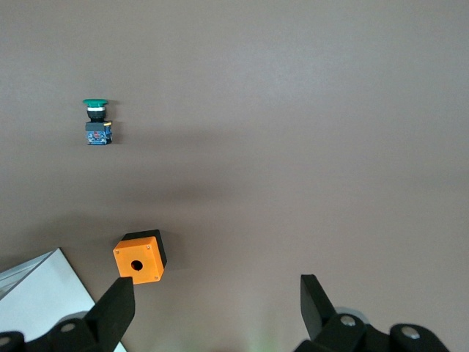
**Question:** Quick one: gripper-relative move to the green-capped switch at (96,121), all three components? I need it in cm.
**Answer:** Left 22.9 centimetres, then up 11.8 centimetres, then forward 34.4 centimetres

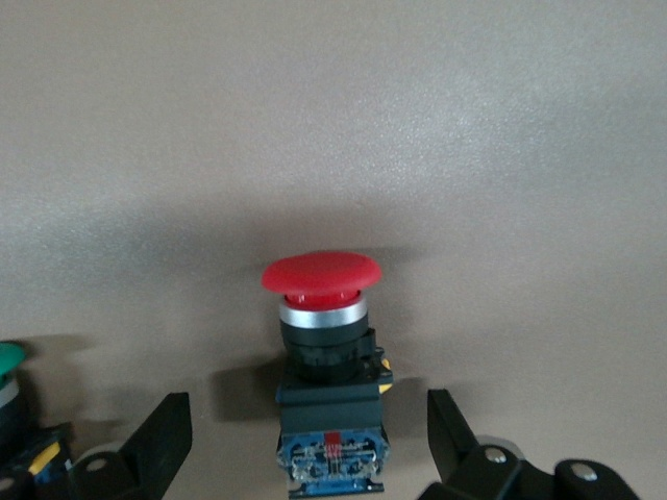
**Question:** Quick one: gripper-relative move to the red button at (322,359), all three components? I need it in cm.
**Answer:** Right 0.6 centimetres, then up 2.9 centimetres, then back 3.3 centimetres

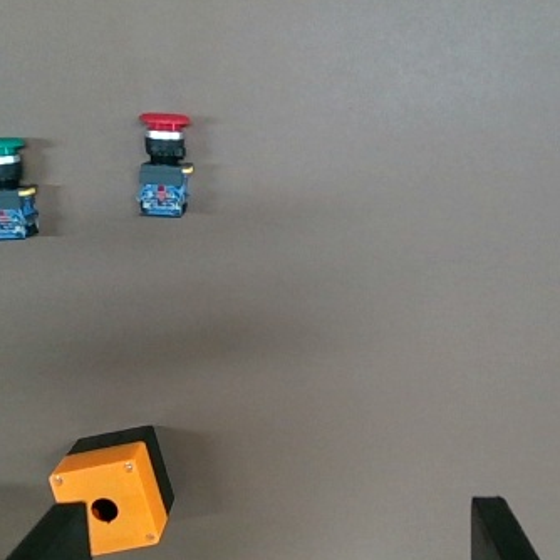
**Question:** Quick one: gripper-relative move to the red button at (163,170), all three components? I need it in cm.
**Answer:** Left 10.8 centimetres, then up 10.0 centimetres, then forward 34.5 centimetres

